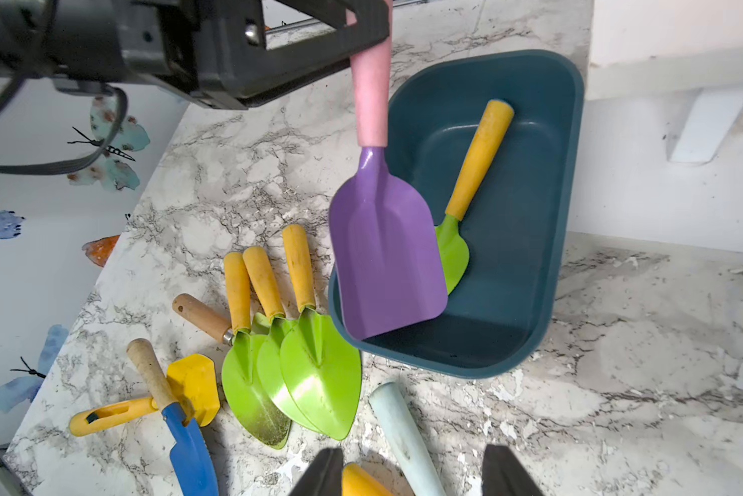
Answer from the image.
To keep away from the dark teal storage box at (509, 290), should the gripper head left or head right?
Left
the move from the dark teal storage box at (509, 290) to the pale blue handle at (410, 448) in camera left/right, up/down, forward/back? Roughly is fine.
8 cm to the left, 11 cm down and 3 cm back
